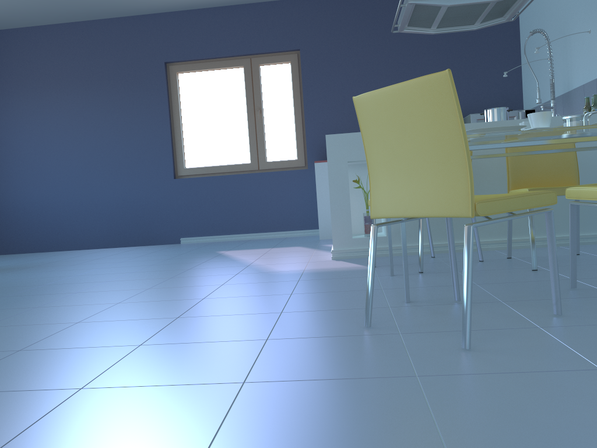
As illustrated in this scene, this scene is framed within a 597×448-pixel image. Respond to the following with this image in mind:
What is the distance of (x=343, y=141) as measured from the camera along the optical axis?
3.29 metres

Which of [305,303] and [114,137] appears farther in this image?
[114,137]

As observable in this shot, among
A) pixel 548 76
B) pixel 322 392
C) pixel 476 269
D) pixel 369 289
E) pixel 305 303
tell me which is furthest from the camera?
pixel 548 76

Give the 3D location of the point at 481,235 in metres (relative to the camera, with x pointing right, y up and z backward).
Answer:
(1.15, -0.07, -3.25)

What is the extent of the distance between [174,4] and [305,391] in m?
5.19

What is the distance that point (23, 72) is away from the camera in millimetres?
5738

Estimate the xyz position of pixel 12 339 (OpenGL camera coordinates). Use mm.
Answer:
(-968, -392, -1749)

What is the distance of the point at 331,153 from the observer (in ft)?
10.8

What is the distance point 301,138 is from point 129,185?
6.46 ft

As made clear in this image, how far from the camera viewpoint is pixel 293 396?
1.07 m

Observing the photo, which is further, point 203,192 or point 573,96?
point 203,192

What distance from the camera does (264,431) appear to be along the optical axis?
3.03ft

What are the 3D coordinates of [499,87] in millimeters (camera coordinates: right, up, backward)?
(2063, 1400, -5294)

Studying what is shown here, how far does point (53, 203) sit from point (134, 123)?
1.30 m

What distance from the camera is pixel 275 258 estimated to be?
3.65 metres

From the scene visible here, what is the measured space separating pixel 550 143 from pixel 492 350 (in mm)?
896

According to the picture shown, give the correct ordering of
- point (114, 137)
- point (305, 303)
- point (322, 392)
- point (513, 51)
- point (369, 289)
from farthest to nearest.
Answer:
point (114, 137) > point (513, 51) > point (305, 303) > point (369, 289) > point (322, 392)

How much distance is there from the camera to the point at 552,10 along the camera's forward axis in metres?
4.43

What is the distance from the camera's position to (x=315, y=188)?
5.52 meters

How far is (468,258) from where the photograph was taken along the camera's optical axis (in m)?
1.31

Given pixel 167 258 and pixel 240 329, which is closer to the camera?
pixel 240 329

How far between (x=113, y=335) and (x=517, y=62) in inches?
196

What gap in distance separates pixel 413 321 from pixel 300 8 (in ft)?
15.1
